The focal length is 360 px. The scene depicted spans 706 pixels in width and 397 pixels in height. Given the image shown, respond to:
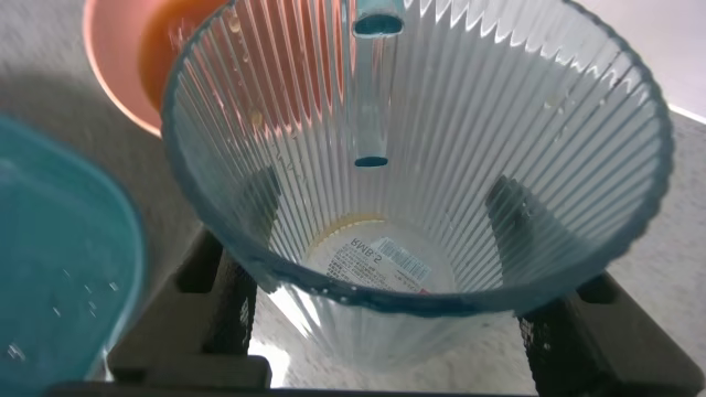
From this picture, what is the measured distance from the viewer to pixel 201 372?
0.061 metres

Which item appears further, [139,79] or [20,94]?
[20,94]

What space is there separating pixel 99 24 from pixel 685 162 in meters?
0.491

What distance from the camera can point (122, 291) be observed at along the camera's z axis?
0.257 metres

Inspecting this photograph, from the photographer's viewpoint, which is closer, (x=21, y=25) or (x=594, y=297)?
(x=594, y=297)

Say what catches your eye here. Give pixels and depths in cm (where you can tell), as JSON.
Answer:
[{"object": "cup", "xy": [463, 143]}, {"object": "bowl", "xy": [116, 66], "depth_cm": 21.9}]

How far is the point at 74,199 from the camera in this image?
0.257 meters

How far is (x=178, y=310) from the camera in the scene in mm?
73

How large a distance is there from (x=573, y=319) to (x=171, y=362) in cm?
8.0

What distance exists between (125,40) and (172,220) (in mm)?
126

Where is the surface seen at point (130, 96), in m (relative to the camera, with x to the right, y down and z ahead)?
(-0.136, -0.065, 0.219)

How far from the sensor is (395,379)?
0.284 metres

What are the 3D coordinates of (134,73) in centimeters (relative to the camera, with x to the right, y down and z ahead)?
(-14.1, -8.4, 23.1)

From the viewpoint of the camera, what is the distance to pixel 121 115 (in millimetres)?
276

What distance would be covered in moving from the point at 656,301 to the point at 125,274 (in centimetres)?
44.7

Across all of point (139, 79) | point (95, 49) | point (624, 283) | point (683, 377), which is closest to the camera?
point (683, 377)

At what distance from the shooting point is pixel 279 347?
27.5 centimetres

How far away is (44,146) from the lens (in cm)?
22.1
